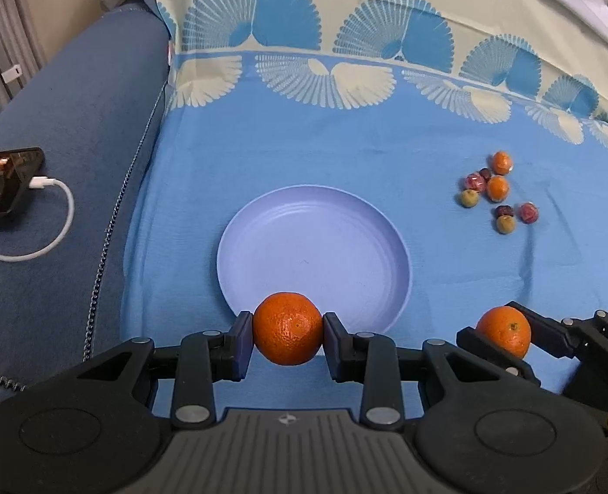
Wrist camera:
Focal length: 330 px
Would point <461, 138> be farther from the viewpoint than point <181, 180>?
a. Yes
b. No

a

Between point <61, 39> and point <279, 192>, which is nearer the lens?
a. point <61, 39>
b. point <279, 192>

b

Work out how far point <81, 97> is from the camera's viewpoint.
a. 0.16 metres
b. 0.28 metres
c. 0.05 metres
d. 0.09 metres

b

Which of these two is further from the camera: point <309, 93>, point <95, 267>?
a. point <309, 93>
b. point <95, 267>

a

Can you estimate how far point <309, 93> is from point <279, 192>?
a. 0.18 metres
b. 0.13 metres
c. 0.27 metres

c

